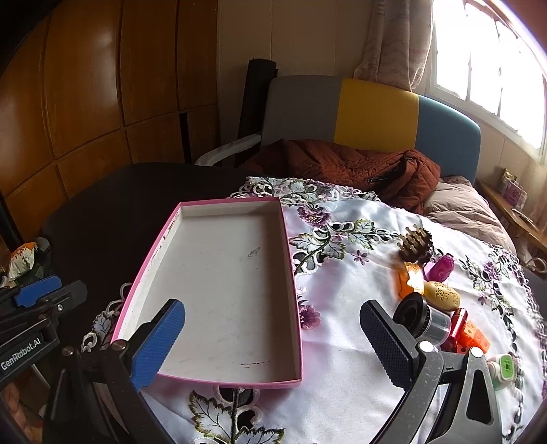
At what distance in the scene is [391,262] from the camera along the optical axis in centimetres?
29.0

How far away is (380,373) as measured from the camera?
0.532 ft

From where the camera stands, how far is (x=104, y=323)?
18.9 centimetres

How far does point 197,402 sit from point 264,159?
2.820 ft

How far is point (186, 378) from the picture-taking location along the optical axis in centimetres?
13.5

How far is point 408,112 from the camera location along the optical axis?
663 mm

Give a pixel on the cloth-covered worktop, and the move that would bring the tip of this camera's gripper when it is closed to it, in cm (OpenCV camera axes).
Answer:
[345,341], offset (7.6, 7.2, 6.5)

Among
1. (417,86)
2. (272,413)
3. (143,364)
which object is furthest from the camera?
(417,86)

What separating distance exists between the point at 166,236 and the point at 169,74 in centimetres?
111.6

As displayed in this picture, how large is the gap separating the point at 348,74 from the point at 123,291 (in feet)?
4.404

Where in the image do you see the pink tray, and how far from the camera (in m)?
[219, 282], 0.255 m

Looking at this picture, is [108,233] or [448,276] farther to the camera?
[108,233]

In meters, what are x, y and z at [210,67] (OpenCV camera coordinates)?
(-0.428, -1.179, 1.035)

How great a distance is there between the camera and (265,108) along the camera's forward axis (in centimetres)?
100.6

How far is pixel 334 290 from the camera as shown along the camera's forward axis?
0.249 metres

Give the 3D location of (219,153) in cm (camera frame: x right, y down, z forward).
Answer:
(-21.2, -34.2, 77.3)

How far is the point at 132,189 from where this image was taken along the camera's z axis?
0.501 m

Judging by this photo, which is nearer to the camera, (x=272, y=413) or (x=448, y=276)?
(x=272, y=413)

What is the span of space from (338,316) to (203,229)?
252 millimetres
